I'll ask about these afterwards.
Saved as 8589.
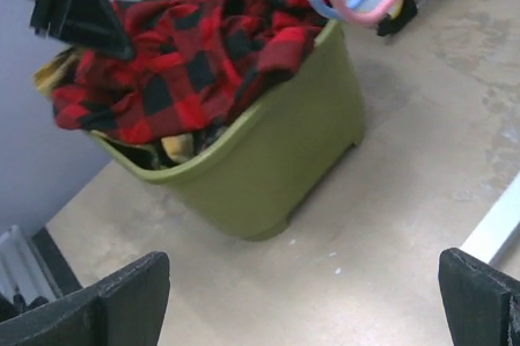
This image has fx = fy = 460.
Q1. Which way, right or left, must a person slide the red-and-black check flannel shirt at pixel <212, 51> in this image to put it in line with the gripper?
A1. right

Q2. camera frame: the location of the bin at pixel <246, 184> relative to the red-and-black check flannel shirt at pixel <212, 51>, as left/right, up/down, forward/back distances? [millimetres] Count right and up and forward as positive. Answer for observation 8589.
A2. 37, -138, -19

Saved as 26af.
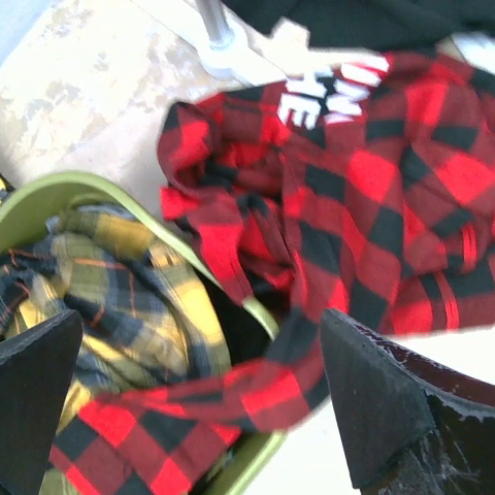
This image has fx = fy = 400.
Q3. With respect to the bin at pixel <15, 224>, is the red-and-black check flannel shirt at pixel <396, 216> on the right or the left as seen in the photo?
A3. right

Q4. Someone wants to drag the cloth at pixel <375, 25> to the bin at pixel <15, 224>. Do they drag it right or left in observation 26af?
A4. left

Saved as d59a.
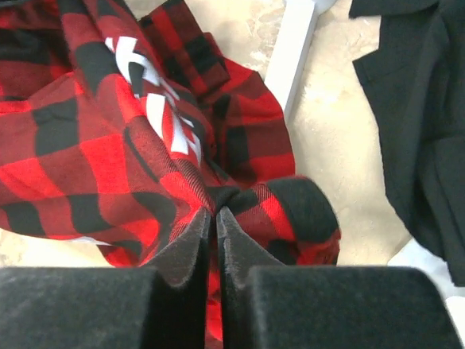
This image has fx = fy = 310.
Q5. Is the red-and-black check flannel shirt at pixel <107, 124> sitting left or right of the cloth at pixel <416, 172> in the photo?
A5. left

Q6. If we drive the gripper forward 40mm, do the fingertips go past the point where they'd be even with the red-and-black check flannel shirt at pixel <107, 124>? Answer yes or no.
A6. No.

